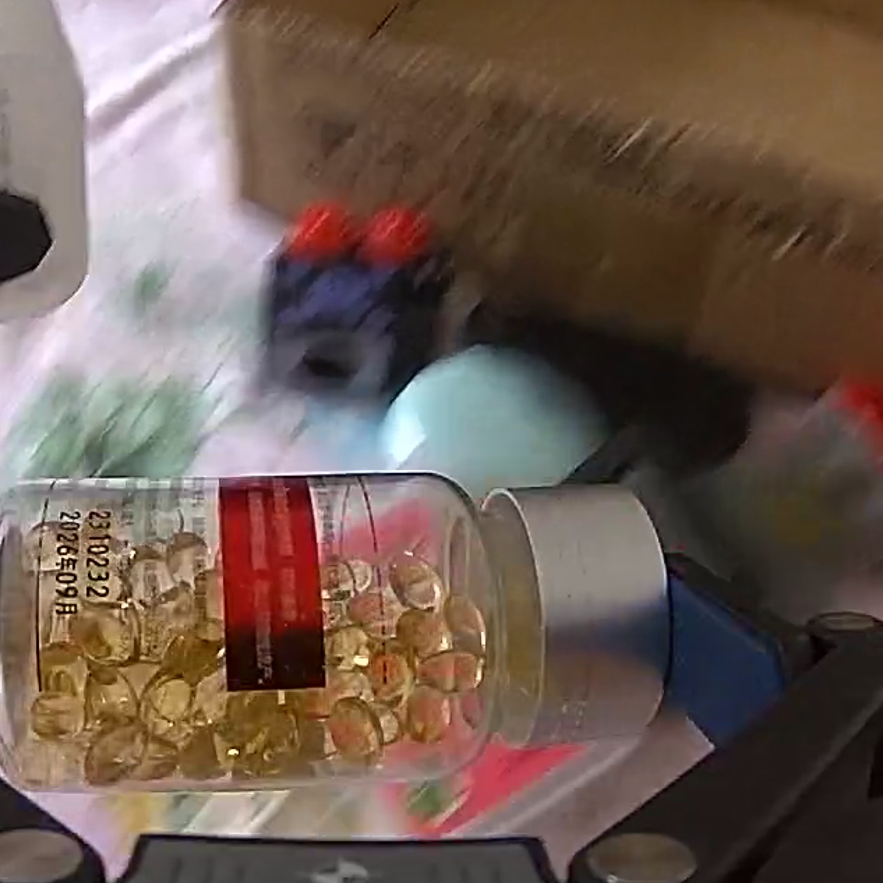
[request] For the silver cap and the small toy near (355, 300), whose distance to the camera is larger?
[reply] the small toy
[request] Quick check: width of the small toy near (355, 300)?
[reply] 0.049 m
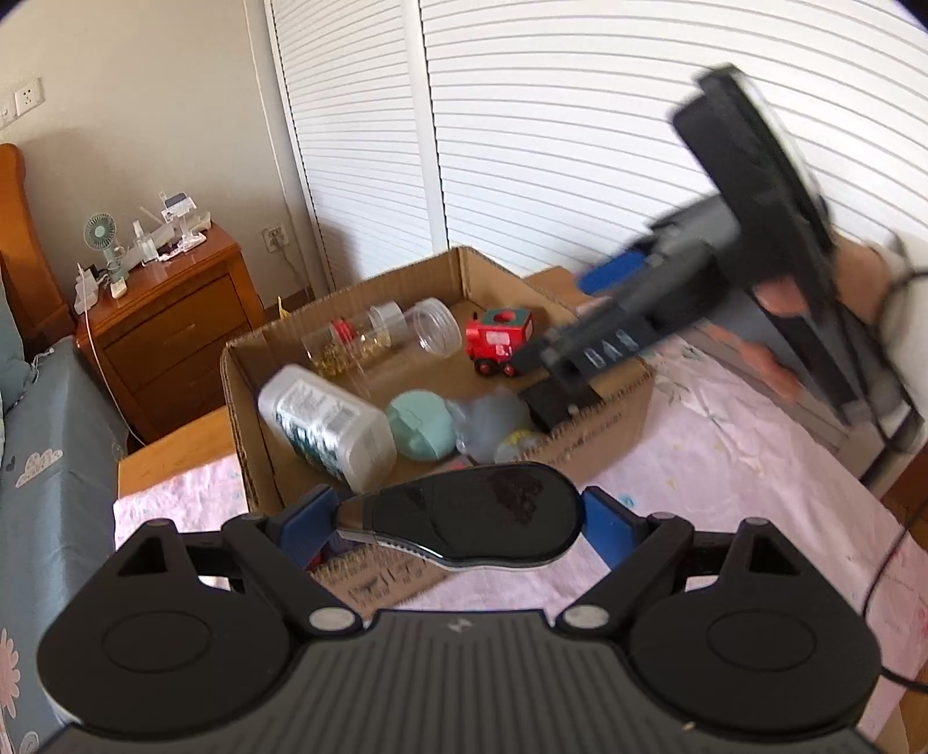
[request] For the cardboard box near (471, 283) and the pink floral sheet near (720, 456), whose distance to the camera is larger?
[reply] the cardboard box
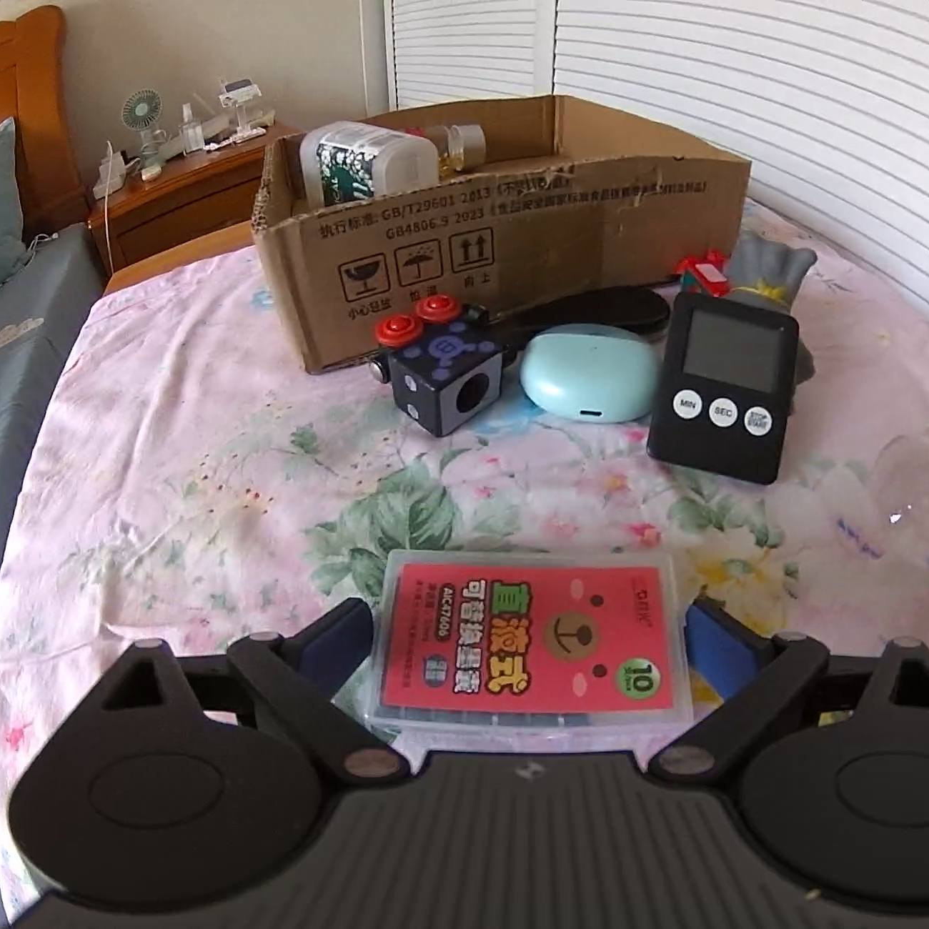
[request] For the white container near (350, 162) and the pale blue oval case, whose distance to the camera is larger?
[reply] the white container
